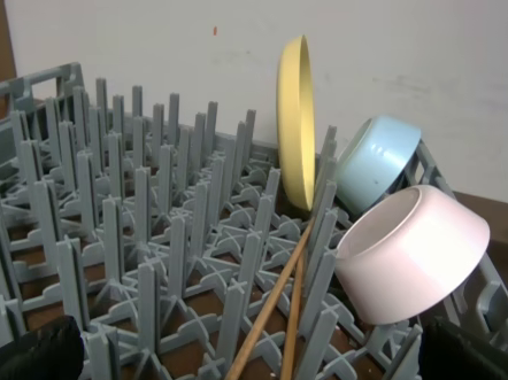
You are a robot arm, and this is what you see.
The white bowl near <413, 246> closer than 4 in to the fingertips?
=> no
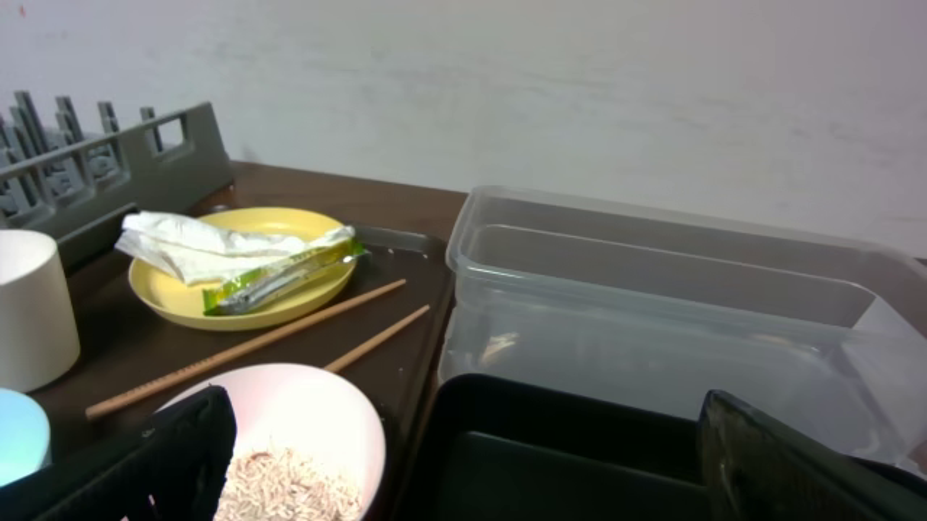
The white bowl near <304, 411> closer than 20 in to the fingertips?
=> yes
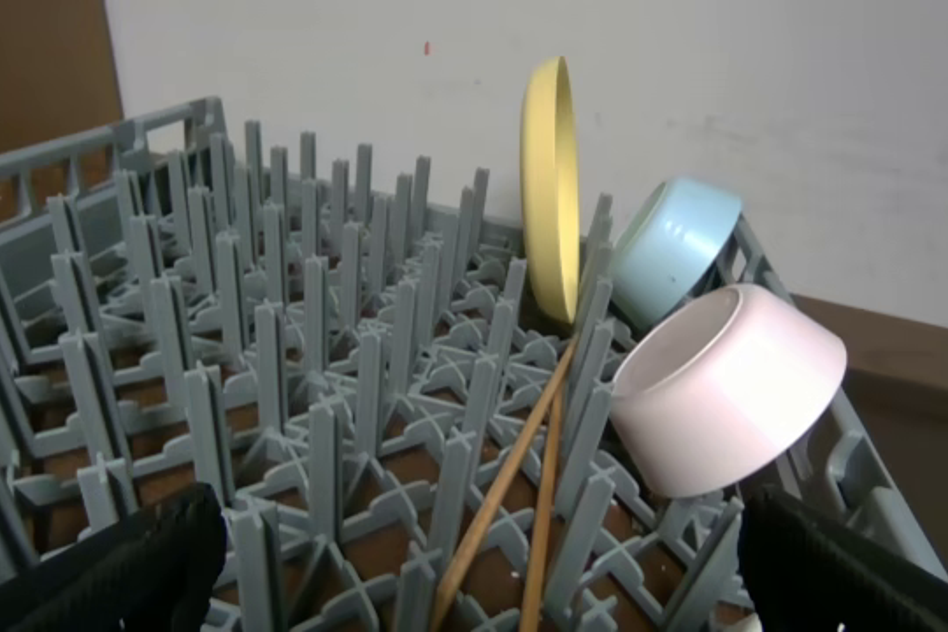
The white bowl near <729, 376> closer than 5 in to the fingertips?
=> no
